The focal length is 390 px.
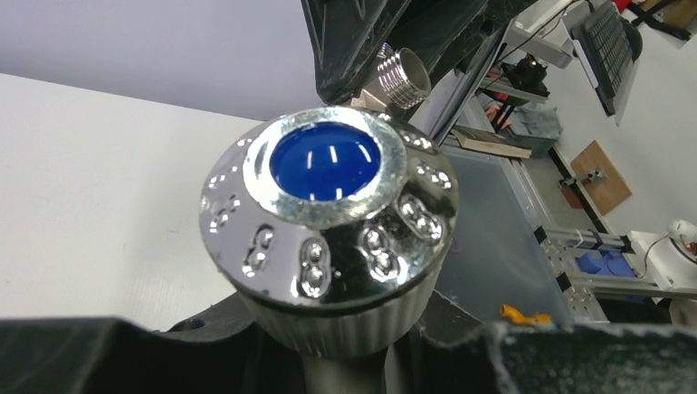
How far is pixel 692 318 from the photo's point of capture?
2.738 ft

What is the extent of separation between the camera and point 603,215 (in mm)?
2411

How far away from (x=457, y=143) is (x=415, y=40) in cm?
85.1

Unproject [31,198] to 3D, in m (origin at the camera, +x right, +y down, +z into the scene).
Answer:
(-0.446, 0.002, 0.562)

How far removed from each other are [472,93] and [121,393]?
857 mm

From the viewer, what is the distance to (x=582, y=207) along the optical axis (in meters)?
2.53

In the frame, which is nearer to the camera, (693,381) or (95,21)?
(693,381)

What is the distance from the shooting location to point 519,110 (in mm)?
2752

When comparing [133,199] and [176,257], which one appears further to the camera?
[133,199]

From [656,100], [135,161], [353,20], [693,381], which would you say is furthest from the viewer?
[656,100]

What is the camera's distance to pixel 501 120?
78.04 inches

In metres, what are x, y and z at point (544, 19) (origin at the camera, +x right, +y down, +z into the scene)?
(0.361, -0.327, 0.712)

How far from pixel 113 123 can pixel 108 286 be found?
325 mm

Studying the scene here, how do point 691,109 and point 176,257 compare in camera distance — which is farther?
point 691,109

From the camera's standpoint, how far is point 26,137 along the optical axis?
0.62 meters

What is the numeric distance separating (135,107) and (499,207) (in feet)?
2.54

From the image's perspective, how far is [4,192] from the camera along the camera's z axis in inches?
21.88

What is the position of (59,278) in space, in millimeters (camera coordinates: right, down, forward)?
(-365, 104, 501)

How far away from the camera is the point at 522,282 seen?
0.74 m

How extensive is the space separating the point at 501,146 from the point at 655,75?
187.1cm

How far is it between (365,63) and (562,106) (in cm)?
308.7

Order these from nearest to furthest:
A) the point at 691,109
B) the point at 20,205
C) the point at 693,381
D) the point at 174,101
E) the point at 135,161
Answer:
the point at 693,381
the point at 20,205
the point at 135,161
the point at 174,101
the point at 691,109

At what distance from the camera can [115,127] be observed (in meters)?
0.69
